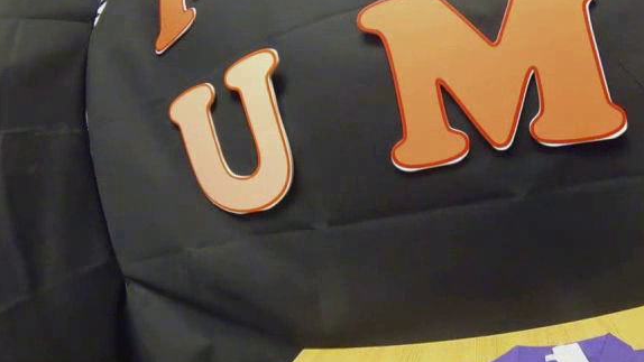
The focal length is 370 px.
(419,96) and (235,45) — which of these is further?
(235,45)

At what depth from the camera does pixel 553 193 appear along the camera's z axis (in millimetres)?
502

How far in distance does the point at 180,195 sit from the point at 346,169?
44.9 centimetres

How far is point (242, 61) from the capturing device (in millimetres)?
678

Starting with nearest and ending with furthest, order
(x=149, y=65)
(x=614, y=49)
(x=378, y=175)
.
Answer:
(x=614, y=49) → (x=378, y=175) → (x=149, y=65)

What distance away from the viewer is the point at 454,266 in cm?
62.3

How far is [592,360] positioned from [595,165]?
396 millimetres

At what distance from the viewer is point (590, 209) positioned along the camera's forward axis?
0.476 metres

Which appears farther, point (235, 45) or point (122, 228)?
point (122, 228)

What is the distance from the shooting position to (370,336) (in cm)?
77.1

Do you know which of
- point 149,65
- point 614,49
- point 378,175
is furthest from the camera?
point 149,65

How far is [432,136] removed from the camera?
0.560m

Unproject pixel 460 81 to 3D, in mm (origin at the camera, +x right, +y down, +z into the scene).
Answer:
(205, -185, 516)

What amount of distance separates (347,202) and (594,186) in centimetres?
44.1

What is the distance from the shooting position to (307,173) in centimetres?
68.1

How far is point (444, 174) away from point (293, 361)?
2.338 ft

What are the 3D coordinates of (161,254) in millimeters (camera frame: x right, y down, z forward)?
(-458, 204, 907)

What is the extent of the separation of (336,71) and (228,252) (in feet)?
1.706

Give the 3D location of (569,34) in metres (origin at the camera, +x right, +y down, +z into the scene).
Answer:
(0.348, -0.280, 0.415)

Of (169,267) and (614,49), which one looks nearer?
(614,49)

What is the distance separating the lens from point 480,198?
0.563 meters

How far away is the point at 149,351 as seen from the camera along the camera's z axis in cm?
88.9

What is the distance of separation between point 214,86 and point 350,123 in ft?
1.093
